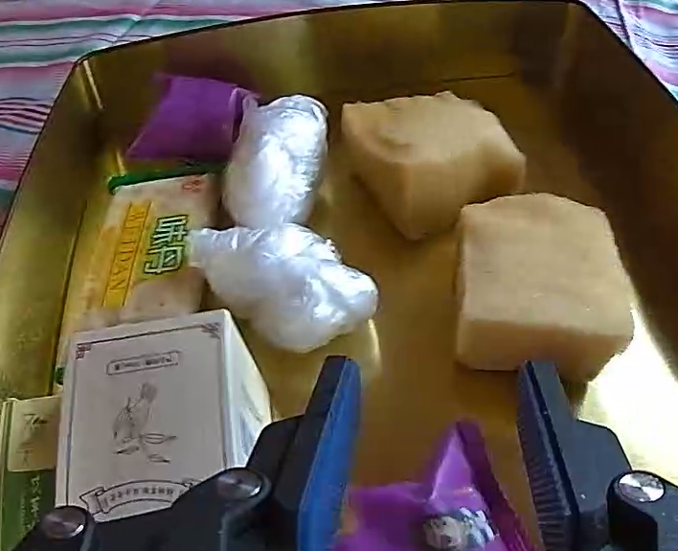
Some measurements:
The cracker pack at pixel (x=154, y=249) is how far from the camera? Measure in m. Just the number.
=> 0.223
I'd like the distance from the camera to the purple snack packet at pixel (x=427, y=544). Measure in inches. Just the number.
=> 6.0
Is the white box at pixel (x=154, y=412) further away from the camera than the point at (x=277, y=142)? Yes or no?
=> No
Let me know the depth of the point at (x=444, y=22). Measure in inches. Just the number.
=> 11.2
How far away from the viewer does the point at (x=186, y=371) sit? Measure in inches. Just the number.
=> 5.9
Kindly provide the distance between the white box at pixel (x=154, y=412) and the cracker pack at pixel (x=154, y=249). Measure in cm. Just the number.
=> 9.5
